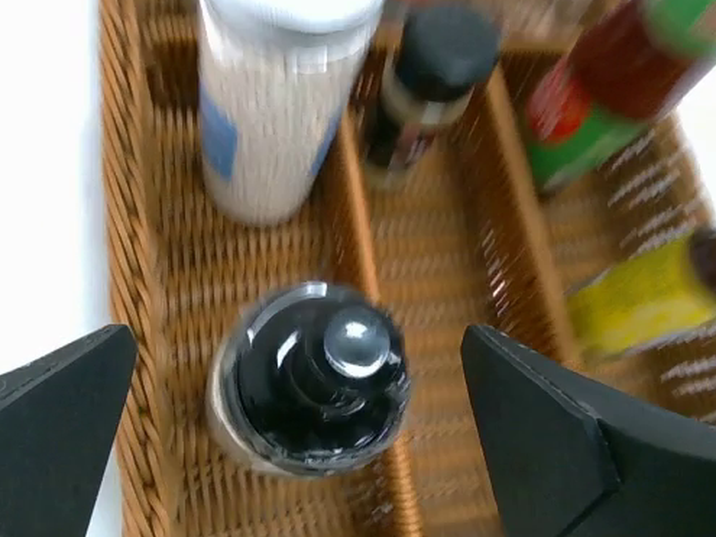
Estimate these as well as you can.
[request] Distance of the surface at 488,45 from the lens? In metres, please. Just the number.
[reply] 0.227
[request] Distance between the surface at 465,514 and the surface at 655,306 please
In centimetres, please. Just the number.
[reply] 13.0
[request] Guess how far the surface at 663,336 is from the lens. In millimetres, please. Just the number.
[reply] 251
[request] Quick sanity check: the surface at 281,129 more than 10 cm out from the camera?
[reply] Yes
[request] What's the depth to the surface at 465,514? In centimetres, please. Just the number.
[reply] 27.5
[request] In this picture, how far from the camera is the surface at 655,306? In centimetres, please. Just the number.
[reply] 24.2
